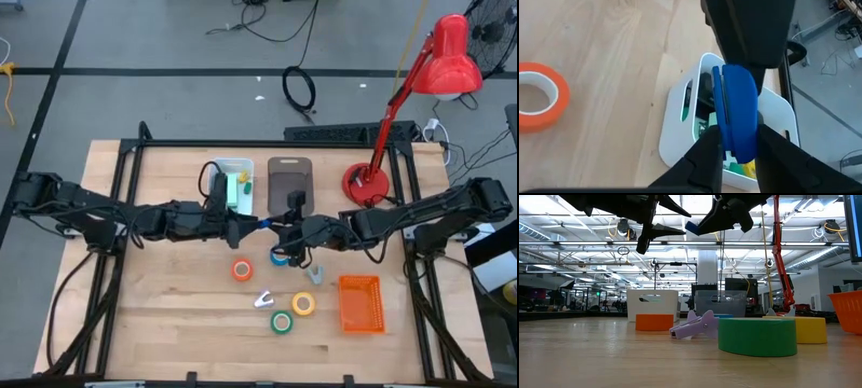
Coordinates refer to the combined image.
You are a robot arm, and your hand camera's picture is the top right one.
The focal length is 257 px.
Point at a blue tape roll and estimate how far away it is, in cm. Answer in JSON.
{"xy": [738, 115], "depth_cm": 10.1}
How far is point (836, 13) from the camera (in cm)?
295.7
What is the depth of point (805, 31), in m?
3.349
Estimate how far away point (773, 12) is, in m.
0.090
